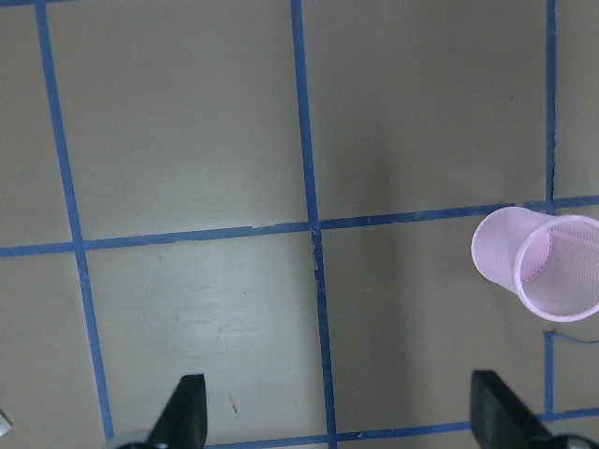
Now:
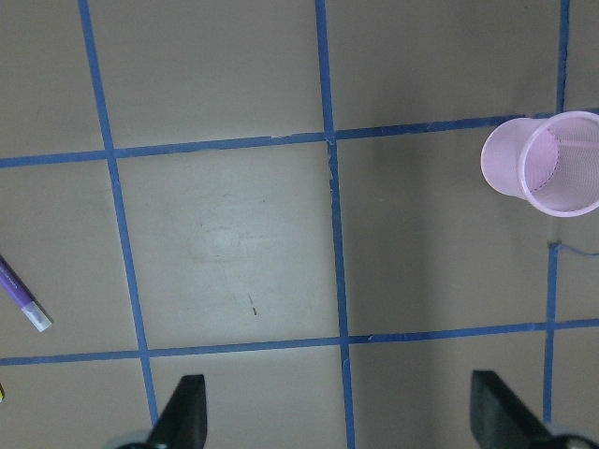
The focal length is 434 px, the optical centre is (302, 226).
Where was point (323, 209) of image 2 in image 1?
[308, 300]
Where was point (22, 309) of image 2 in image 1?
out of view
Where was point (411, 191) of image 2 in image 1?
[400, 281]
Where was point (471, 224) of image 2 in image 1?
[463, 314]
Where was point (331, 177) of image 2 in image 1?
[316, 267]
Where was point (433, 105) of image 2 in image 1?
[421, 194]
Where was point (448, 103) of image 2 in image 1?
[436, 192]
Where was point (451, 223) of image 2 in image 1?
[442, 313]
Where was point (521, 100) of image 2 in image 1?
[510, 188]
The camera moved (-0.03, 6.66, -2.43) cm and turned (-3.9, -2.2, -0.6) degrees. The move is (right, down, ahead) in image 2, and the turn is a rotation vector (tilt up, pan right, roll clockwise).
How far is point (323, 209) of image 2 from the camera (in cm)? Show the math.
Match in image 1: (308, 300)
Lens distortion: small
Corrected for the turn = (308, 300) rotated by (3.9, 2.2, 0.6) degrees = (324, 270)
Parallax in y = 270 - 209 = 61 px
Pixels from centre = 270 - 226 = 44 px
Depth = (focal length * move down - pixels from centre * move ahead) / parallax = (434 * 6.66 - 44 * (-2.43)) / 61 = (2890.44 - (-106.92)) / 61 = 2997.36 / 61 = 49.1 cm
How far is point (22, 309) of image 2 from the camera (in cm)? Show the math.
Match in image 1: out of view, so can't triangulate
Estimated depth ≈ 50.4 cm
